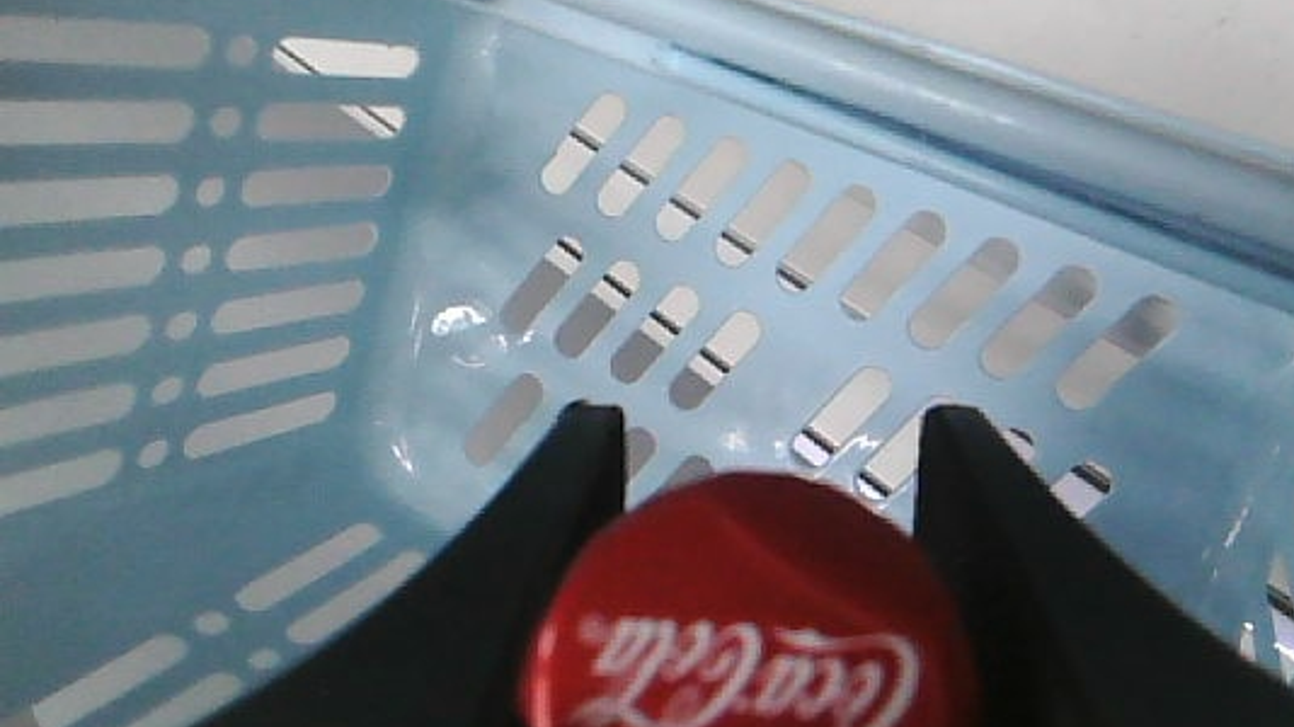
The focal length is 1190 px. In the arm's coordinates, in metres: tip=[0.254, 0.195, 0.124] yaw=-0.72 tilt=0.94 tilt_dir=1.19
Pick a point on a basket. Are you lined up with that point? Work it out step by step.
Basket: at (384, 170)
Spot straight below the gripper: (782, 497)
Gap right in the image ≈ -0.168 m
Gap up in the image ≈ 0.133 m
Image right, in the arm's axes = (cos(yaw), sin(yaw)) = (cos(-0.72), sin(-0.72)) = (0.752, -0.659)
Image up, in the arm's axes = (-sin(yaw), cos(yaw)) = (0.659, 0.752)
Move = gap right × image right + gap up × image up = -0.168 × (0.752, -0.659) + 0.133 × (0.659, 0.752) = (-0.039, 0.211) m
New position = tip + move = (0.254, 0.195) + (-0.039, 0.211) = (0.215, 0.406) m
Distance to move = √((-0.039)² + 0.211²) = 0.215 m
Lined up (within 0.02 m)? 0.215 ≥ 0.02, so no
